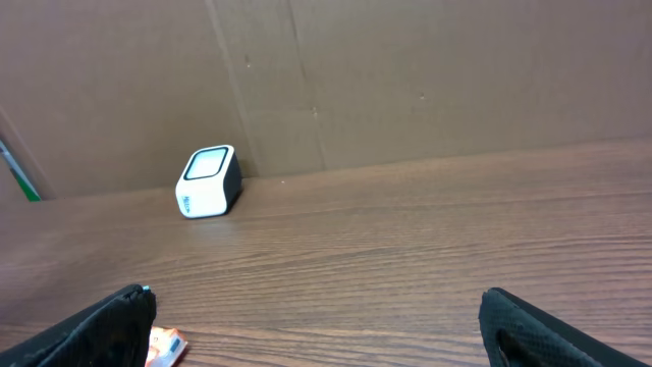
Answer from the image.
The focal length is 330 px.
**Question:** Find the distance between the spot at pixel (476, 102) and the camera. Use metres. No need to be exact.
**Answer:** 0.55 m

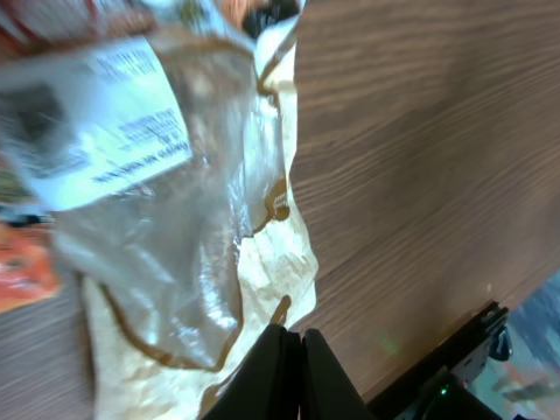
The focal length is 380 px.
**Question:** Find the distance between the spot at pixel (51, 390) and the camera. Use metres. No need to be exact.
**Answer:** 0.19 m

